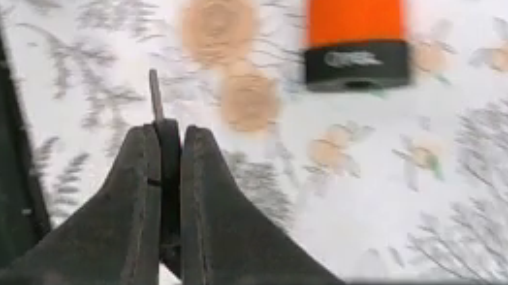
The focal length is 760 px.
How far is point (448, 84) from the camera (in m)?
0.323
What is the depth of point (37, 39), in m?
0.405
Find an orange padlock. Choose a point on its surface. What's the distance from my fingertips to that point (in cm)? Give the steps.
Where the fingertips would meet: at (175, 145), depth ≈ 14.9 cm
Orange padlock: at (357, 24), depth ≈ 32.1 cm
Ahead = object depth − fingertip depth = 32.1 − 14.9 = 17.2 cm
Right of the fingertips ≈ 7.5 cm
Down from the fingertips ≈ -2.9 cm
Total distance = √(ahead² + right² + down²) = √(17.2² + 7.5² + (-2.9)²) = 19.0 cm
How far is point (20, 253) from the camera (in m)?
0.384
